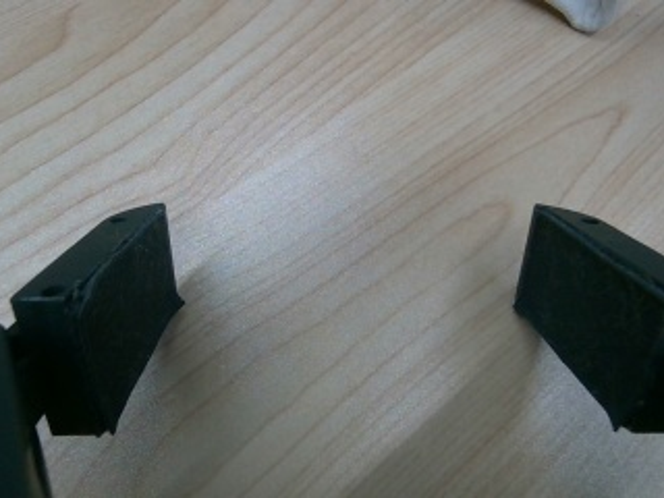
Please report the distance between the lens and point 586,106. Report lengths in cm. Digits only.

12.9

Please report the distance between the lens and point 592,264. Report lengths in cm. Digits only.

6.9

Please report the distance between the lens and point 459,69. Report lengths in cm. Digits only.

13.2

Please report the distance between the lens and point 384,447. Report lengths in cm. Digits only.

9.0

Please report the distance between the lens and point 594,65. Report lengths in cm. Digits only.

13.5

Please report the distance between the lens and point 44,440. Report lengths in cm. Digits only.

8.5

